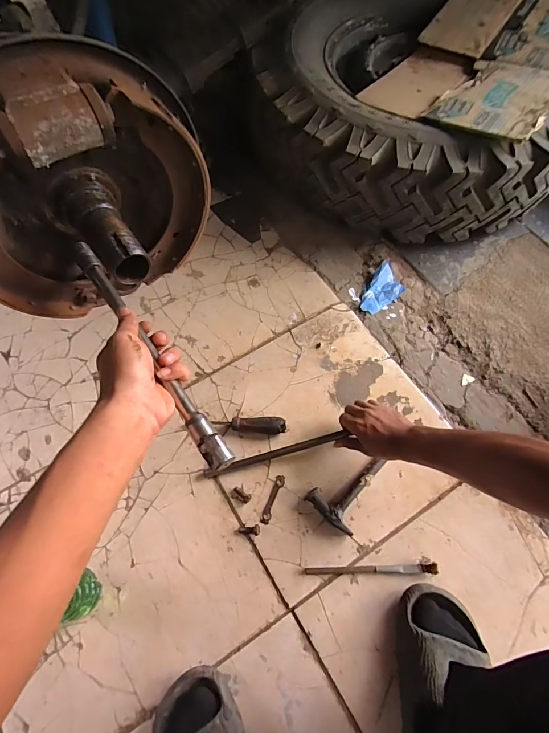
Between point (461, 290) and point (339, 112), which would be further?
point (461, 290)

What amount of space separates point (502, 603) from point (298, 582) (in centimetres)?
30.0

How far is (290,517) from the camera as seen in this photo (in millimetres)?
612

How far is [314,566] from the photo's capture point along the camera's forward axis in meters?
0.58

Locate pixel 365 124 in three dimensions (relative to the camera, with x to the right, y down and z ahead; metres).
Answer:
(0.172, -0.455, 0.718)

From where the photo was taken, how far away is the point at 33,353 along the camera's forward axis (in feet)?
2.43

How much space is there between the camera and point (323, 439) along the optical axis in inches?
25.87

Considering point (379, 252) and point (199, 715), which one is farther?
point (379, 252)

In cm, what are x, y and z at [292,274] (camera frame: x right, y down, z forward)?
(3.9, -19.9, 82.8)

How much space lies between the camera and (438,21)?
33.80 inches

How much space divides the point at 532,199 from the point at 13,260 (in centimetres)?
89.2

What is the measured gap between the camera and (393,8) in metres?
0.95

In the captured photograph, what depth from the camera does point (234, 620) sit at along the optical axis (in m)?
0.56

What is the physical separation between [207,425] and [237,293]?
1.644ft

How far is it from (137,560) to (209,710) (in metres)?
0.22

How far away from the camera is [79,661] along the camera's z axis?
21.05 inches

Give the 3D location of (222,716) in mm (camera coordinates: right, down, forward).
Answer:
(-65, 435, 476)

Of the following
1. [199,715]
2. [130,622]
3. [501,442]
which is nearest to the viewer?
[501,442]

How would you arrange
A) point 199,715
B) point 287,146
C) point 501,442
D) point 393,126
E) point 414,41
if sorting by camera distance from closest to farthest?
point 501,442 < point 199,715 < point 393,126 < point 287,146 < point 414,41

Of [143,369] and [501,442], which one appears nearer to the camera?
[143,369]

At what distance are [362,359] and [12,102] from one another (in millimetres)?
607

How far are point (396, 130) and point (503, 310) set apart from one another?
409 mm

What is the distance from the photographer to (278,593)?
0.57m
